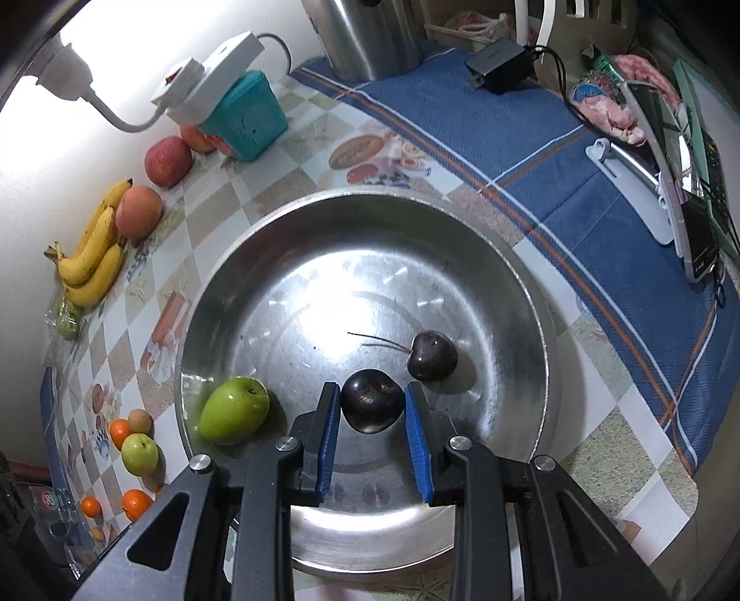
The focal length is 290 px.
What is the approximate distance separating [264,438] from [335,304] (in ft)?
0.341

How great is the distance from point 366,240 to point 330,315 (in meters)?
0.055

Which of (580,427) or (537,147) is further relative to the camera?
(537,147)

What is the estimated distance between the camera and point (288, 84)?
1.014ft

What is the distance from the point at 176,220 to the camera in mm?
269

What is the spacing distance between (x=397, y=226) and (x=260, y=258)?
0.325ft

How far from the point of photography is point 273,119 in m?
0.240

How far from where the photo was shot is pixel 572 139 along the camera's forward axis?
0.577 ft

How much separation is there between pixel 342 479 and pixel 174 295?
0.228 meters

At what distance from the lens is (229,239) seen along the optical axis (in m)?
0.229

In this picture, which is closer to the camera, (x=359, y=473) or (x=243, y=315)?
(x=359, y=473)

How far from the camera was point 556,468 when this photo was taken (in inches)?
2.40

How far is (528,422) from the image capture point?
0.116 metres

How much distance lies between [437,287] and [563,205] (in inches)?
4.80

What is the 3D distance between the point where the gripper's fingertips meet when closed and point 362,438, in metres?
0.046

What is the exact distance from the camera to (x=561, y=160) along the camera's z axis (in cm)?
17.3

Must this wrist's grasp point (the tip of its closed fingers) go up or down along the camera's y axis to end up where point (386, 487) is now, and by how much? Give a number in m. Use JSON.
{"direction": "down", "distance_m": 0.064}

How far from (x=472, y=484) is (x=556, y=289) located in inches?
5.59

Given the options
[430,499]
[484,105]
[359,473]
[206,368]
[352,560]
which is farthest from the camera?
[484,105]

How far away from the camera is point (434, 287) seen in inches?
6.75

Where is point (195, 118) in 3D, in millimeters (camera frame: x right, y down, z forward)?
(-156, -180, 172)

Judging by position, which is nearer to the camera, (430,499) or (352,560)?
(430,499)

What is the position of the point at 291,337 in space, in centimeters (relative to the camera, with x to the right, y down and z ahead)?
(-5.3, 1.3, 18.8)

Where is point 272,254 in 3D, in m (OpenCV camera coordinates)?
(-0.069, -0.045, 0.192)

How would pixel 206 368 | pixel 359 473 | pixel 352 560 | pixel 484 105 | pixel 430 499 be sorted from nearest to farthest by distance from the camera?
pixel 430 499 < pixel 352 560 < pixel 359 473 < pixel 206 368 < pixel 484 105

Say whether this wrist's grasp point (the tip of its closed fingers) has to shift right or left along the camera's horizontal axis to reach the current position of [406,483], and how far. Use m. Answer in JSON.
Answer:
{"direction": "right", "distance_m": 0.021}

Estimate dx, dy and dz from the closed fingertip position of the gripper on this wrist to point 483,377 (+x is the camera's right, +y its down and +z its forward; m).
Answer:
(0.064, -0.003, 0.020)
